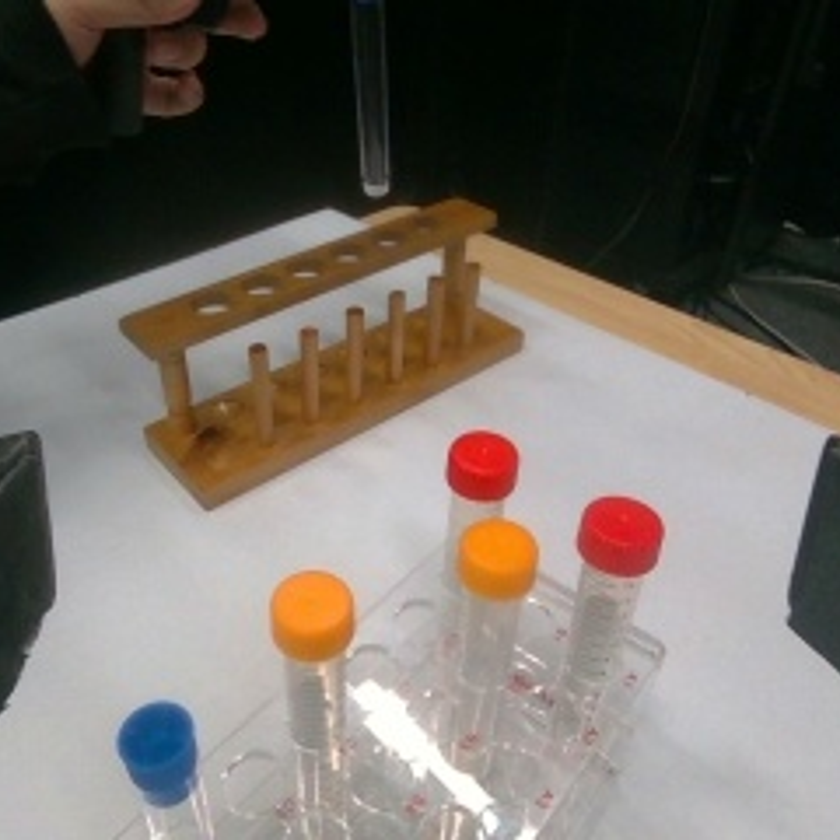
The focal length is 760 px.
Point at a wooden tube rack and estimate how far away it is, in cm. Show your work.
Position in the image: (232, 439)
Endpoints: (295, 257), (358, 432)
Apparent span = √((358 − 295)² + (432 − 257)²) = 186 px
Physical span ≈ 10.4 cm
Depth = focal length × physical span / apparent span = 760 × 10.4 / 186 = 42.5 cm
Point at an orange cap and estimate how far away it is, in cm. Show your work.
Position in the image: (309, 600)
Endpoints: (311, 572), (311, 659)
Apparent span = 659 − 572 = 87 px
Physical span ≈ 2.1 cm
Depth = focal length × physical span / apparent span = 760 × 2.1 / 87 = 18.3 cm
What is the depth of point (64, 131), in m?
0.34
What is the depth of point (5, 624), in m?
0.08
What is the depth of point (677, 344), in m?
0.54
